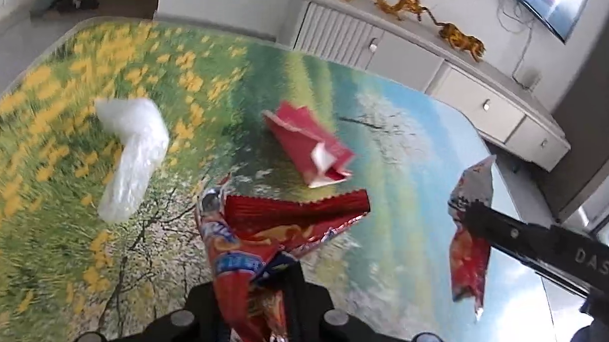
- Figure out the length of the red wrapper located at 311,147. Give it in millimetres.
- around 73 millimetres
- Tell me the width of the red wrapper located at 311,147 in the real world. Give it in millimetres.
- around 35 millimetres
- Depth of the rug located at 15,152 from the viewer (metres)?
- around 0.171 metres
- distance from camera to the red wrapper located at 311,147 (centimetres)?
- around 20.1 centimetres
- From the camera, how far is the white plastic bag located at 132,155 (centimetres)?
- around 16.3 centimetres
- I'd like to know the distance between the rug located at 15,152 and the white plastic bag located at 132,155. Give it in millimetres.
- around 108 millimetres
